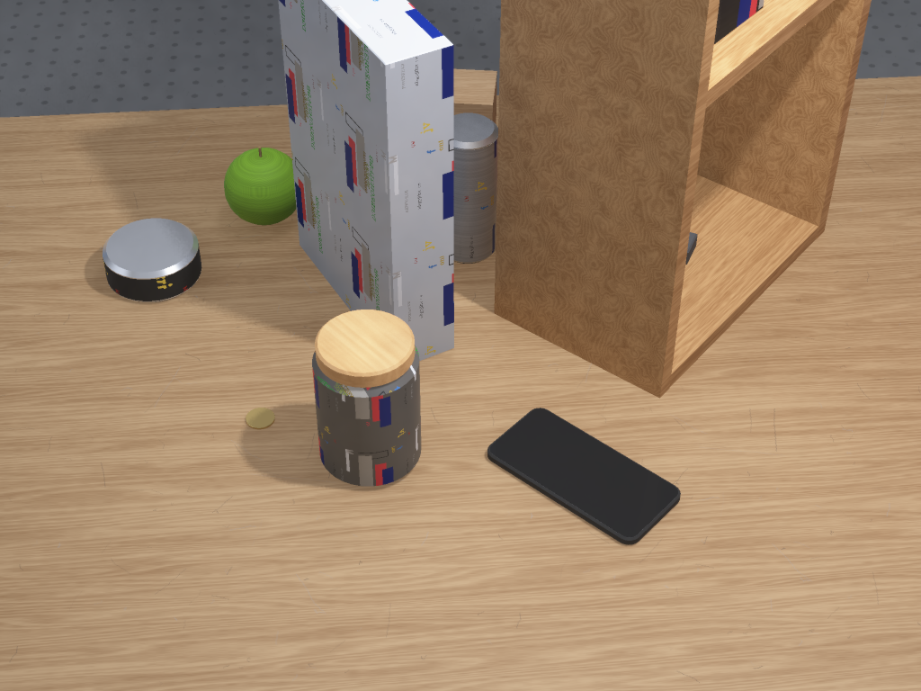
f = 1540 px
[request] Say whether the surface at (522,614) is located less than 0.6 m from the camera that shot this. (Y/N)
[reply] N
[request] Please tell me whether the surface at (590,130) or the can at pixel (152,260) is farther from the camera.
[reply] the can at pixel (152,260)
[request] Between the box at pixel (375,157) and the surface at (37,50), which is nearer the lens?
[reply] the box at pixel (375,157)
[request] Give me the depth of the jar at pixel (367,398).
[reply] about 1.14 m
